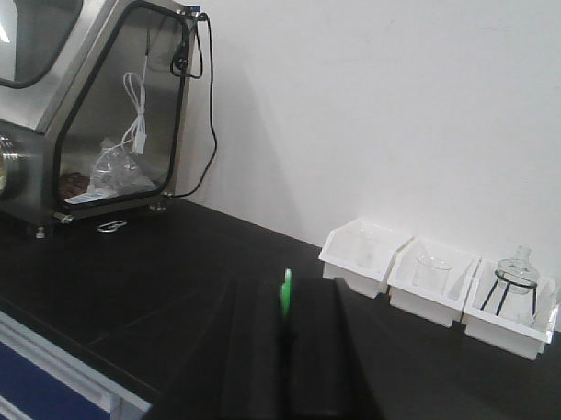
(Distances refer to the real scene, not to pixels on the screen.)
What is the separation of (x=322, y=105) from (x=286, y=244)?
1.279 feet

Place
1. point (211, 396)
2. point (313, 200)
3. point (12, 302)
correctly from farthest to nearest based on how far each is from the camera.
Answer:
point (313, 200)
point (12, 302)
point (211, 396)

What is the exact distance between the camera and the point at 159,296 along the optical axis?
2.772 feet

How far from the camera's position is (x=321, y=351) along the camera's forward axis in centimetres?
9.0

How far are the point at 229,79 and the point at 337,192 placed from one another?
471 mm

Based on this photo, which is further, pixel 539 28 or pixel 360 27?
pixel 360 27

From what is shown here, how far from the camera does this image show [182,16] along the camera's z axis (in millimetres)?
1150

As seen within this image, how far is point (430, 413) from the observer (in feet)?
0.224

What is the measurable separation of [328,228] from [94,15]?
762 mm

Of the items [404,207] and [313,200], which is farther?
[313,200]

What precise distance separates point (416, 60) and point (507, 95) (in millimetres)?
221

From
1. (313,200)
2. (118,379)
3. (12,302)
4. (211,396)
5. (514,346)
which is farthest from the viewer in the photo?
(313,200)

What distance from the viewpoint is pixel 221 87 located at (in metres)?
1.358

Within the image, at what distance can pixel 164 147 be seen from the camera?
125.8 cm

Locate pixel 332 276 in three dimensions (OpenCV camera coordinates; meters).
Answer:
(0.118, 0.151, 1.039)

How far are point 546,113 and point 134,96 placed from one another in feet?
3.155

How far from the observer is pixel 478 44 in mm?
1015

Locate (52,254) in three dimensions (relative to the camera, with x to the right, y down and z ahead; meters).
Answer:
(-0.459, 0.089, 0.933)

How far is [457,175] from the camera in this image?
1079 millimetres

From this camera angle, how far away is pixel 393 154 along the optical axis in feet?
3.750

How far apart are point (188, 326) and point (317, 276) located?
1.281 ft

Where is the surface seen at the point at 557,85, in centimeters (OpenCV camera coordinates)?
(58.7, -26.6, 95.7)
